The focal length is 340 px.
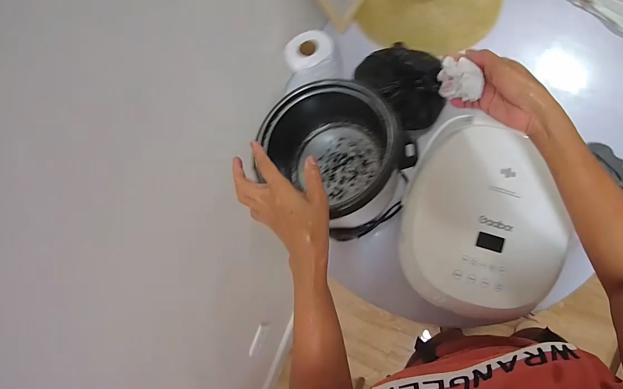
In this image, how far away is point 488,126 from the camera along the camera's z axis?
39.8cm

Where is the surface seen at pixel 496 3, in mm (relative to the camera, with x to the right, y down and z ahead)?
(415, -460, 627)

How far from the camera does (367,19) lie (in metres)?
0.73

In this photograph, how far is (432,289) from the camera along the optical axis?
39.1 cm

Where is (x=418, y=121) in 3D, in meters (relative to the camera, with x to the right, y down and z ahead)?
(0.189, -0.133, 0.583)

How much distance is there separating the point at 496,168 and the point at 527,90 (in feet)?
0.40

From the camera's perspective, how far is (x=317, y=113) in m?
0.60

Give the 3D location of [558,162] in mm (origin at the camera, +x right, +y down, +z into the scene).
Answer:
(245, -33, 276)

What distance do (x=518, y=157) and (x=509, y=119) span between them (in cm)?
8.4

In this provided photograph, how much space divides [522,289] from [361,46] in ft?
1.94

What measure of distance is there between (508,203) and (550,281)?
0.11 m

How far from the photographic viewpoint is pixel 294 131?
24.07 inches

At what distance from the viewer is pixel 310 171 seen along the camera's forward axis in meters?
0.40

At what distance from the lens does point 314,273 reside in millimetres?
358

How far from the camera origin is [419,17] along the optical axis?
68.6 cm

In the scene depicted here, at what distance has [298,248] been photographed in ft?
1.19

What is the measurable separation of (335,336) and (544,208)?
0.30m
